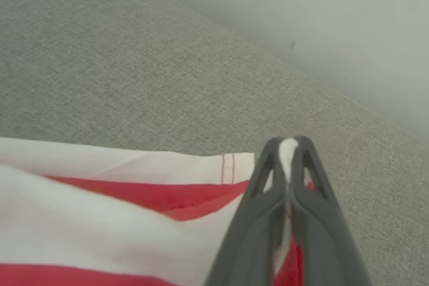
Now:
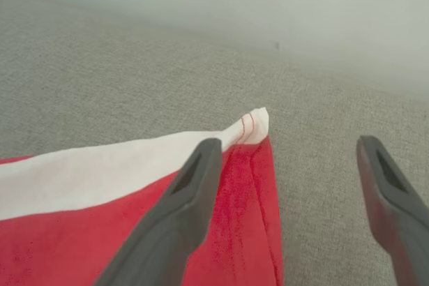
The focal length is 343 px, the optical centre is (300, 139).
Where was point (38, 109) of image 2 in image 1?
[6, 63]
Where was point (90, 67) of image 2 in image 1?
[81, 24]
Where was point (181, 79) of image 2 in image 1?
[185, 66]
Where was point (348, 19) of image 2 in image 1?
[378, 39]
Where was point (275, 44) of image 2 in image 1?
[292, 42]
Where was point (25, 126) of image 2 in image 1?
out of view
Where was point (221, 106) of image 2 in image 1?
[226, 111]
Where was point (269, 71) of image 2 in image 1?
[287, 81]
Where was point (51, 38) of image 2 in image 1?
out of view
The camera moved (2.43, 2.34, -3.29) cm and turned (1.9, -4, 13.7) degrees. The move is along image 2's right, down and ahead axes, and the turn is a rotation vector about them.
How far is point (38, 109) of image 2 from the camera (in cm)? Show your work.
Match in image 1: (6, 63)
Lens distortion: too large to triangulate
Depth ≈ 23.4 cm
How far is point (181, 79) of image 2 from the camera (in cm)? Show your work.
Match in image 1: (185, 66)
Lens distortion: small
With the camera's turn undone = (185, 66) rotated by (-1.9, 4, -13.7) degrees = (199, 105)
Disparity in y = 105 − 79 = 26 px
Pixels from centre = 105 − 139 = -34 px
Depth = (focal length × move down − pixels from centre × move ahead) ÷ disparity = (343 × 2.34 − (-34) × (-3.29)) ÷ 26 = (802.62 − 111.86) ÷ 26 = 690.76 ÷ 26 = 26.6 cm
